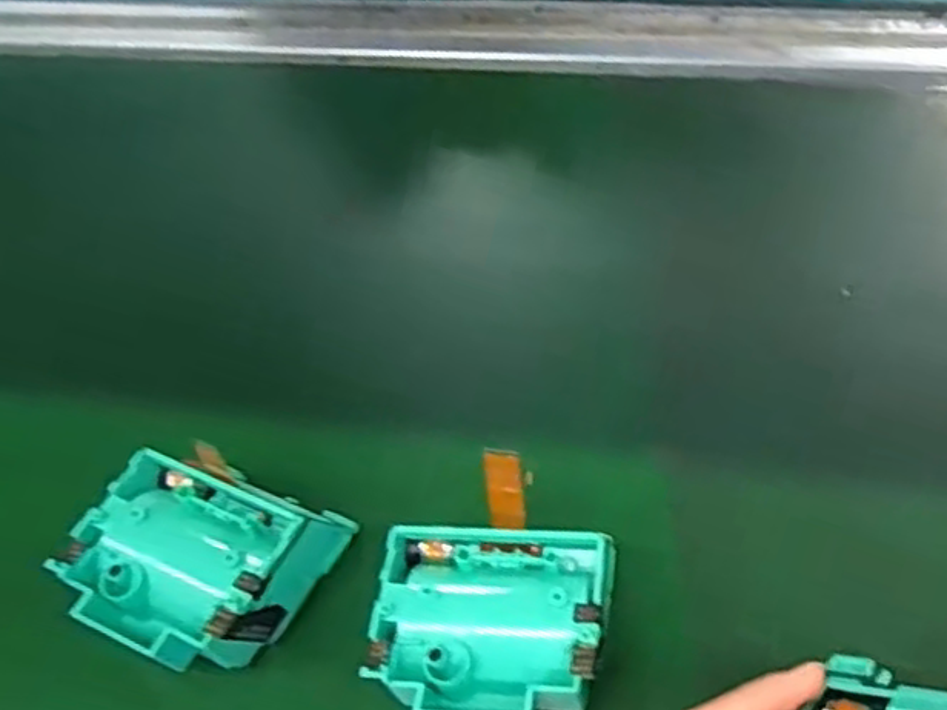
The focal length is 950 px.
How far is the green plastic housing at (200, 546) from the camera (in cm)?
34.6
